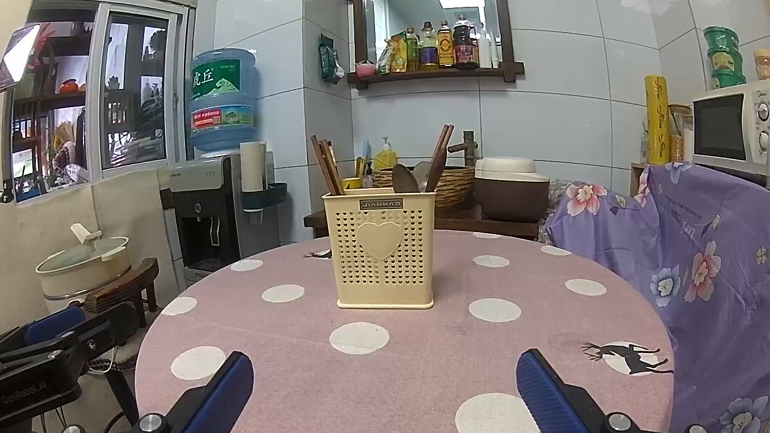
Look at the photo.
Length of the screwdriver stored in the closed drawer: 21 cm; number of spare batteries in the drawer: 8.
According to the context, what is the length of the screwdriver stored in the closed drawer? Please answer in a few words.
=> 21 cm
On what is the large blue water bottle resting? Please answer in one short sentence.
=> The large blue water bottle is on top of the black and grey water dispenser.
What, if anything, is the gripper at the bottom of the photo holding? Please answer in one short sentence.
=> The gripper is not holding anything.
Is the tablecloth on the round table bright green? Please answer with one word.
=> No
How wide must the gripper open to fit around the cream utensil holder @ (384, 256), in millimetres?
=> That'd be about 128 mm.
